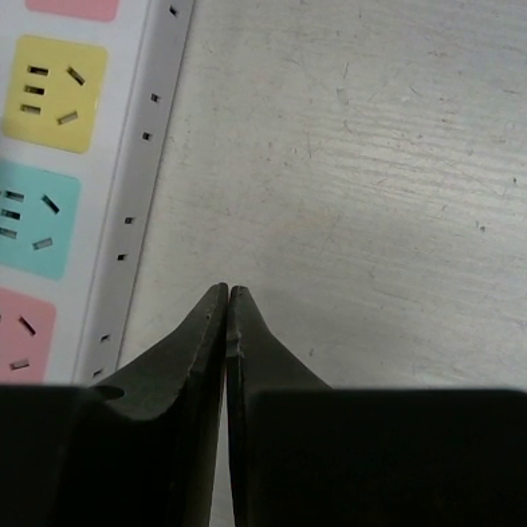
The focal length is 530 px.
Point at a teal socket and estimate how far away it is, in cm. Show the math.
Position in the image: (27, 224)
Opposite edges: (21, 270), (40, 169)
Span in pixels = √((40 - 21)² + (270 - 169)²) = 103 px
Actual span ≈ 3.5 cm
Depth = focal length · actual span / span in pixels = 530 · 3.5 / 103 = 18.0 cm
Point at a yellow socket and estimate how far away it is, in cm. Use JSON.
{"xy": [63, 93], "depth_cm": 16.9}
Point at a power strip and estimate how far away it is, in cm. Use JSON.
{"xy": [158, 101], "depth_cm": 17.8}
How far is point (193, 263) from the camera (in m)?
0.192
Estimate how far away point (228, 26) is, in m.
0.186
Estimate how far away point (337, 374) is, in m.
0.180
